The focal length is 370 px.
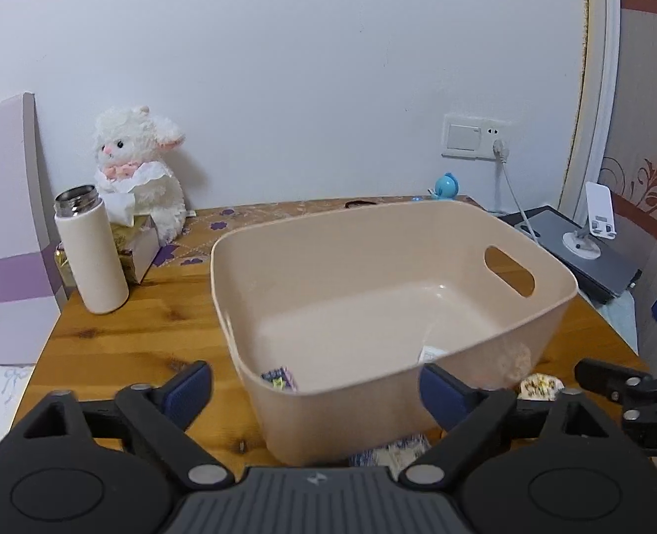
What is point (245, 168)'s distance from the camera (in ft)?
2.152

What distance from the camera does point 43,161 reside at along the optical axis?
53.5 cm

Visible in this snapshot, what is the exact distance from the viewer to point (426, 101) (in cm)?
65.3

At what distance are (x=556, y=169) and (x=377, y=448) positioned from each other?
0.868m

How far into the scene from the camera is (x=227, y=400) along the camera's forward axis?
31.5 centimetres

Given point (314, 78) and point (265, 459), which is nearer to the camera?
point (265, 459)

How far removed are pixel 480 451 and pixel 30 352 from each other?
871 mm

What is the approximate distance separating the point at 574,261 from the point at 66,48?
1.041 meters

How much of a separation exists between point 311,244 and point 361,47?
42.5 cm

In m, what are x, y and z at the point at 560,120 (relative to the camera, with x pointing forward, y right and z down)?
(0.725, 0.572, -0.364)

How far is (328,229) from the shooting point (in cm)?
37.9

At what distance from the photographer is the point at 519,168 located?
0.778 m

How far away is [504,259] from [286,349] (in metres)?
0.379

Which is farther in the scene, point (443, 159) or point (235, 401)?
point (443, 159)

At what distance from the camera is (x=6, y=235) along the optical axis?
0.491 m

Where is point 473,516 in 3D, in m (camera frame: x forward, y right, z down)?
(0.046, 0.024, 0.040)

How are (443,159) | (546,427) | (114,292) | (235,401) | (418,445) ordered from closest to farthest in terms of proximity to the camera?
(546,427) < (418,445) < (235,401) < (114,292) < (443,159)

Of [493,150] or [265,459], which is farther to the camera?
[493,150]

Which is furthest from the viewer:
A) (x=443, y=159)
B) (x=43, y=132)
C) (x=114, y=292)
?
(x=443, y=159)

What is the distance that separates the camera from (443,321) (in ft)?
1.352

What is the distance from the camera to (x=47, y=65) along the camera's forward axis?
1.453ft

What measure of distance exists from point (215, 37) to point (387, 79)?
12.48 inches

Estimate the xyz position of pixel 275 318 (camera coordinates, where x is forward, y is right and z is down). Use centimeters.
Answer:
(40.1, -5.8, 5.7)
